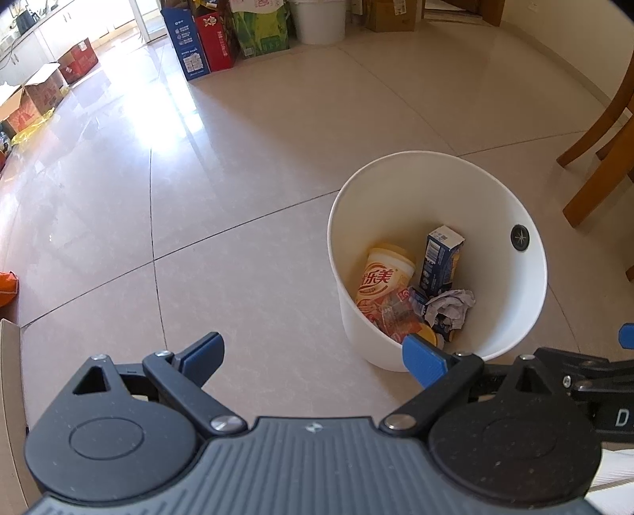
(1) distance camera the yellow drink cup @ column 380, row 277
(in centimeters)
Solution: 41.1 centimeters
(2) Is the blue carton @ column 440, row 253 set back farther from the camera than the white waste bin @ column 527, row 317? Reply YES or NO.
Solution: YES
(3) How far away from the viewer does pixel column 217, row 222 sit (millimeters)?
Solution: 624 millimeters
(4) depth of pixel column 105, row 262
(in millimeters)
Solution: 597 millimeters
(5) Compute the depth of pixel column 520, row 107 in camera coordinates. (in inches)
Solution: 31.9 inches
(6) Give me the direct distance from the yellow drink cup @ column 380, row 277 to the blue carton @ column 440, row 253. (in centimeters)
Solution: 9.6 centimeters
